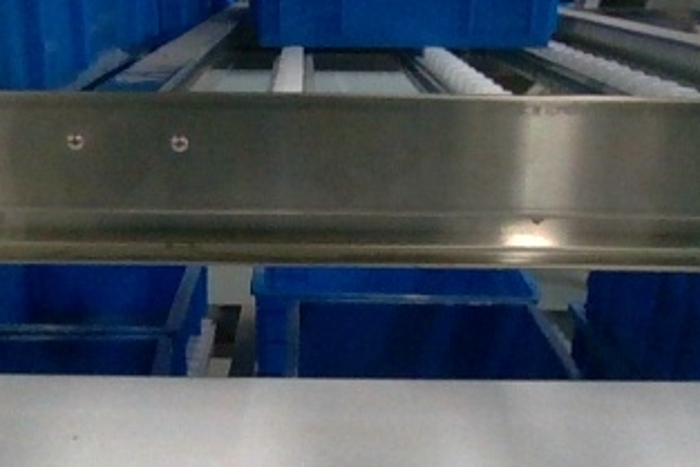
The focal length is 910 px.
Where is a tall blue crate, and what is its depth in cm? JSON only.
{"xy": [327, 322], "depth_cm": 125.1}
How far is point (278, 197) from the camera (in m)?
0.517
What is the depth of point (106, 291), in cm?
159.2
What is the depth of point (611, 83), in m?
0.809
